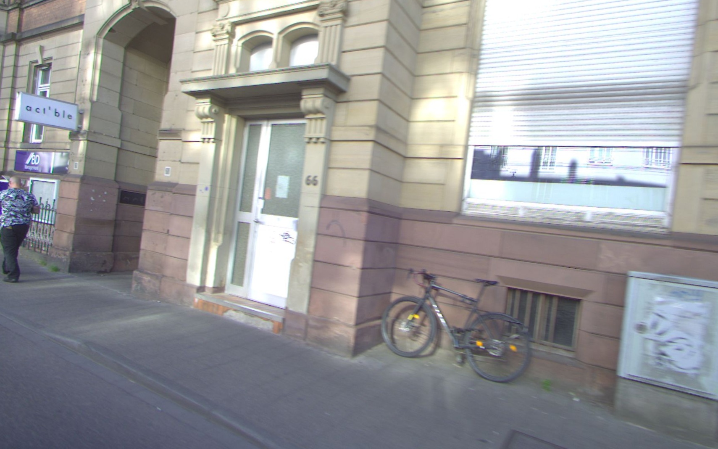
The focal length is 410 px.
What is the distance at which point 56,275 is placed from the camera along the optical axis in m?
8.12

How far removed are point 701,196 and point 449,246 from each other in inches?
99.7

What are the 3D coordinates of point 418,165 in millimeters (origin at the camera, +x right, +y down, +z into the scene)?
(789, -757, 5516)

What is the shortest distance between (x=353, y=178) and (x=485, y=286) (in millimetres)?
2003

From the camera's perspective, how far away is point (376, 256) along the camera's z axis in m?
5.10

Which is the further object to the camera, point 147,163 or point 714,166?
point 147,163

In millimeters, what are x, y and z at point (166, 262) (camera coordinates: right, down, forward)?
(-3041, 577, 6545)

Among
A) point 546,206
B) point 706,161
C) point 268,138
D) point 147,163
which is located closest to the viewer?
point 706,161

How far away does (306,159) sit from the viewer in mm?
5211

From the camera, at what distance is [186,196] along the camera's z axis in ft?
20.8

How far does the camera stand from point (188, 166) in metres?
6.53

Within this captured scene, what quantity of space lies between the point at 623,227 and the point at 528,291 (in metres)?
1.21

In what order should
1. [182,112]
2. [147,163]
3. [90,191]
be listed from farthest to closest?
[147,163], [90,191], [182,112]

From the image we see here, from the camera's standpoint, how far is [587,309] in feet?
14.4

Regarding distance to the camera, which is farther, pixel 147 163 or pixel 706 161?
pixel 147 163

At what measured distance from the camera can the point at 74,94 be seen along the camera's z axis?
10.4 m

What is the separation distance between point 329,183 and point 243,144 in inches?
77.7

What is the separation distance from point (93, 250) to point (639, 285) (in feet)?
30.3

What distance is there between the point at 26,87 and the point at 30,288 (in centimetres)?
777

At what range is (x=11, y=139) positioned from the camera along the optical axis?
39.6ft

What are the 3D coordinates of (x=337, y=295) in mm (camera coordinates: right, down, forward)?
(-252, 808, 4874)

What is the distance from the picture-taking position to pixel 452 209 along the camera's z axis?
5.27 meters

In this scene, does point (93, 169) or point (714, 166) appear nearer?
point (714, 166)
